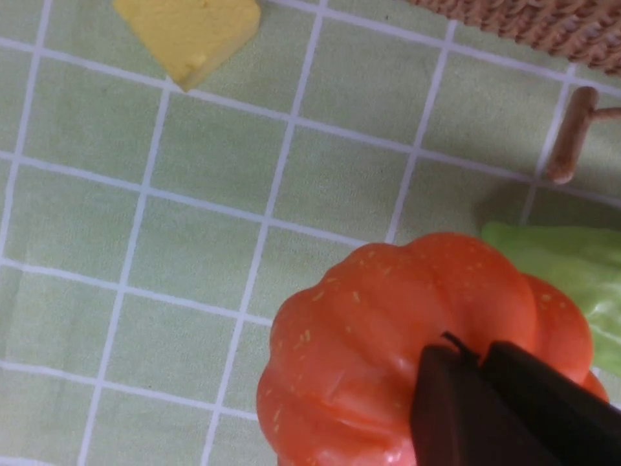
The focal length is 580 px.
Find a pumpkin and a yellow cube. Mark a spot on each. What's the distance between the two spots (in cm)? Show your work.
Pumpkin: at (425, 288), depth ≈ 12.0 cm
Yellow cube: at (193, 31), depth ≈ 17.6 cm
Difference across the image ≈ 9.0 cm
Depth difference = 17.6 − 12.0 = 5.6 cm
Distance = √(difference across the image² + depth difference²) = √(9.0² + 5.6²) = 10.6 cm
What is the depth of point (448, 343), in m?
0.116
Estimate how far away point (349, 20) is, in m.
0.212
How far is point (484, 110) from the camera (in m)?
0.218
